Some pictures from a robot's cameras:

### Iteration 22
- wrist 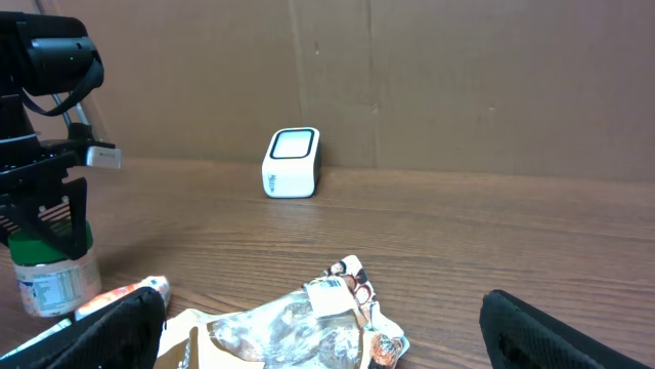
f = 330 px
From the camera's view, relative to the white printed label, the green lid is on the left.

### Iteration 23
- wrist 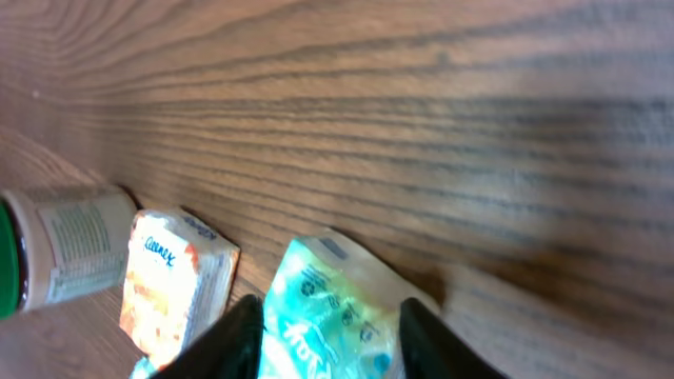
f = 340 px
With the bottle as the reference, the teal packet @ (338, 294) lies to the right in the picture.
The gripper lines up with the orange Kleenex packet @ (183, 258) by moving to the left.
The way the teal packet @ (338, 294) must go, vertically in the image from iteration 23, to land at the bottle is up.
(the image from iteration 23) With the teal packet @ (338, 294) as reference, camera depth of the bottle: farther.
